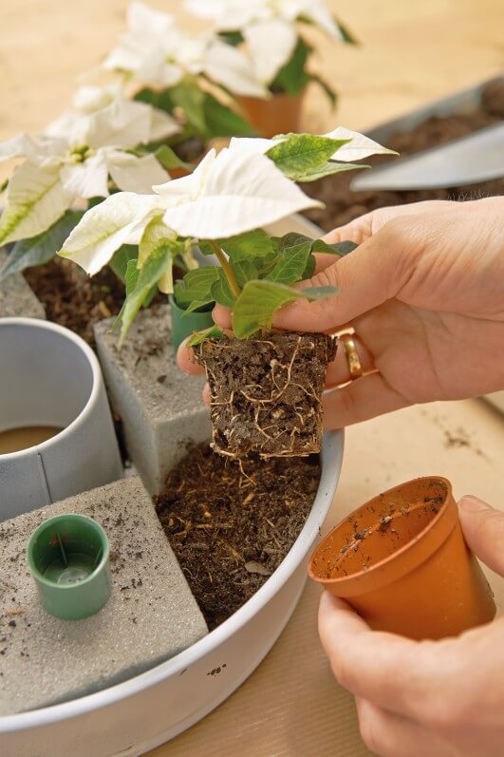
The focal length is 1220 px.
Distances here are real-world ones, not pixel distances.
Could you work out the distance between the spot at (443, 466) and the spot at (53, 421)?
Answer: Approx. 209 millimetres
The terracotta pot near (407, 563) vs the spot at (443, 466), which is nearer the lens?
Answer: The terracotta pot near (407, 563)
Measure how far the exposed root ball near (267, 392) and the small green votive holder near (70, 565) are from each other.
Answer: Approx. 116 millimetres
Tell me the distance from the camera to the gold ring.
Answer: Approx. 622 millimetres
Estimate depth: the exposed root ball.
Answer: Approx. 521 millimetres
